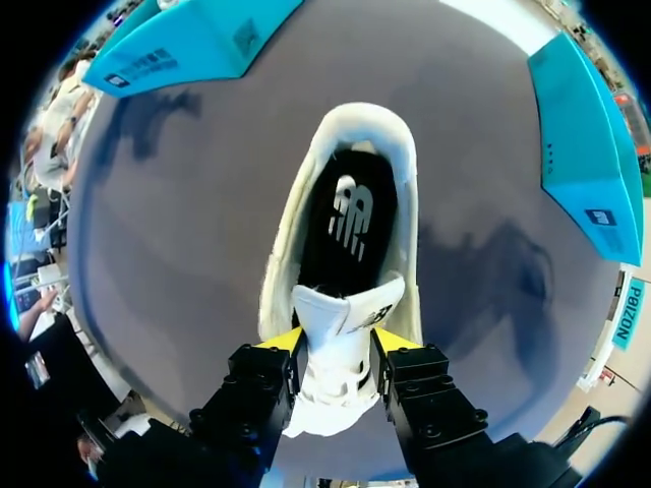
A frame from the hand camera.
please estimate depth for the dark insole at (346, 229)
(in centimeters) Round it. Approximately 15 cm
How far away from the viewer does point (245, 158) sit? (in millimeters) Approximately 188 mm
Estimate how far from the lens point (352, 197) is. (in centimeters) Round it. Approximately 15 cm
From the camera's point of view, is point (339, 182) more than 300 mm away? No
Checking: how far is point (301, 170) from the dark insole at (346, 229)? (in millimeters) Approximately 60 mm
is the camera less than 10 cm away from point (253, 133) No
